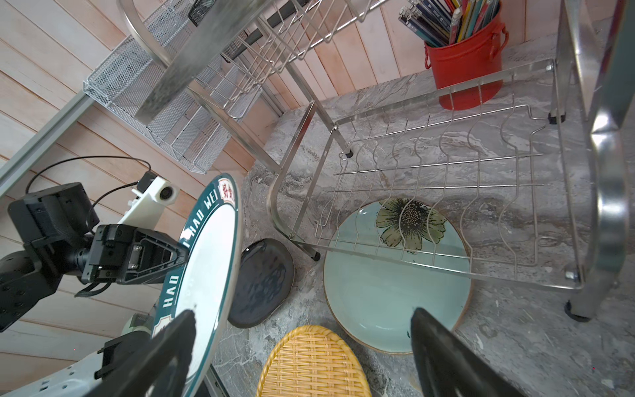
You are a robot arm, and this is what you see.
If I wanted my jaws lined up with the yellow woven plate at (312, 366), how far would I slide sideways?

Right: 1.6 centimetres

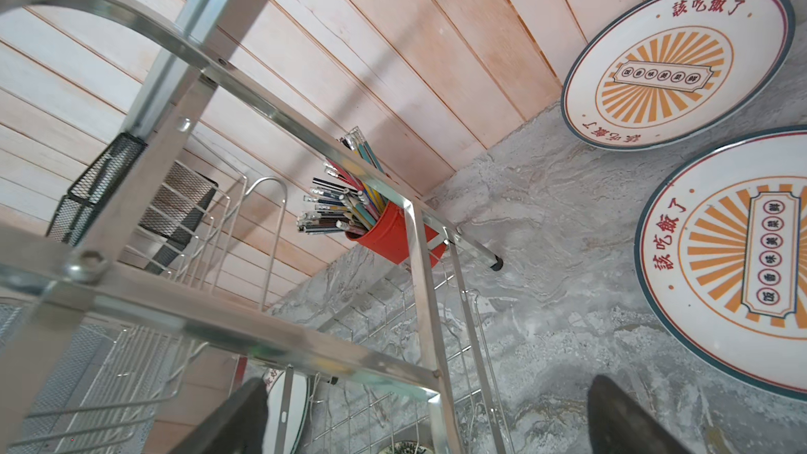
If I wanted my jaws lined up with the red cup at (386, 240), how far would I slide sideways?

Left: 4.7 centimetres

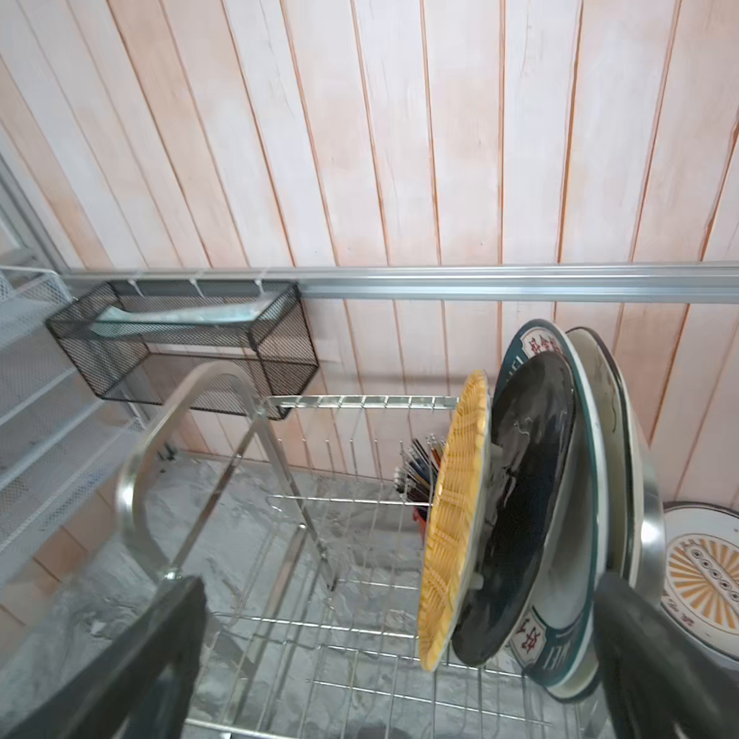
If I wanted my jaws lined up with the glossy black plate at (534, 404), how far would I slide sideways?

Right: 9.2 centimetres

